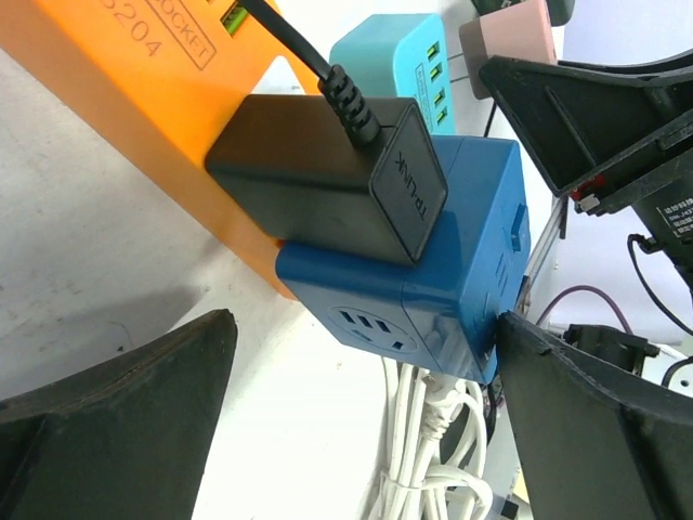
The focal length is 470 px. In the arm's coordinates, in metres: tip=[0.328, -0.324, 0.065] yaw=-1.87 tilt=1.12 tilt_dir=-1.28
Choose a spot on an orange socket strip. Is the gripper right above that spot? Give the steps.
Orange socket strip: at (141, 60)
Going straight down, the gripper lands at: (363, 319)
Gap right in the image ~ -0.048 m
Gap up in the image ~ 0.074 m
Image right, in the arm's axes = (cos(yaw), sin(yaw)) = (cos(-1.87), sin(-1.87)) = (-0.295, -0.956)
Image up, in the arm's axes = (-sin(yaw), cos(yaw)) = (0.956, -0.295)
Move = gap right * image right + gap up * image up = -0.048 * (-0.295, -0.956) + 0.074 * (0.956, -0.295) = (0.085, 0.024) m
Target = tip + move = (0.328, -0.324) + (0.085, 0.024) = (0.413, -0.300) m
Distance to move = sqrt(0.085**2 + 0.024**2) = 0.088 m
Lined up (within 0.02 m)? 0.088 >= 0.02, so no
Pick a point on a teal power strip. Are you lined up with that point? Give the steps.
Teal power strip: at (390, 53)
Going straight down, the gripper lands at: (363, 319)
Gap right in the image ~ 0.061 m
Gap up in the image ~ 0.083 m
Image right, in the arm's axes = (cos(yaw), sin(yaw)) = (cos(-1.87), sin(-1.87)) = (-0.295, -0.956)
Image up, in the arm's axes = (-sin(yaw), cos(yaw)) = (0.956, -0.295)
Move = gap right * image right + gap up * image up = 0.061 * (-0.295, -0.956) + 0.083 * (0.956, -0.295) = (0.061, -0.083) m
Target = tip + move = (0.328, -0.324) + (0.061, -0.083) = (0.389, -0.407) m
Distance to move = sqrt(0.061**2 + (-0.083)**2) = 0.103 m
Lined up (within 0.02 m)? 0.103 >= 0.02, so no
